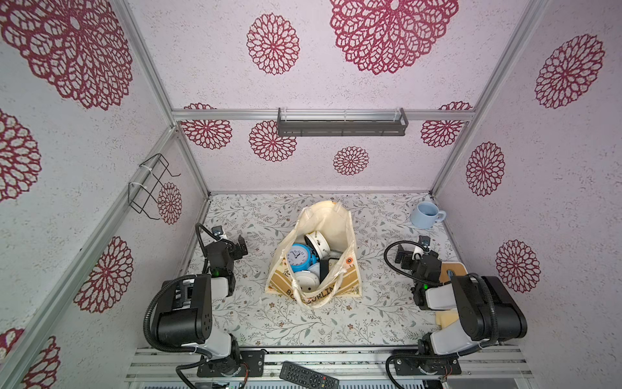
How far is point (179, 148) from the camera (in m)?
1.033
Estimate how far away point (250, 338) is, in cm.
80.5
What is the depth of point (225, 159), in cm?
111.3
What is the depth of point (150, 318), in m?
0.428
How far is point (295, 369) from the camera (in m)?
0.725
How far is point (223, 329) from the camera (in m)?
0.821
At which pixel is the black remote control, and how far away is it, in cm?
(289, 371), 72.3 cm
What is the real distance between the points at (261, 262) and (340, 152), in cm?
60.1
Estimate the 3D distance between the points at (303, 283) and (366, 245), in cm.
36.3
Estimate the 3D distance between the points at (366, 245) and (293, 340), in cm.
47.7
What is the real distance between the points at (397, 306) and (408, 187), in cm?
65.0
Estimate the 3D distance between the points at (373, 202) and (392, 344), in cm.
63.4
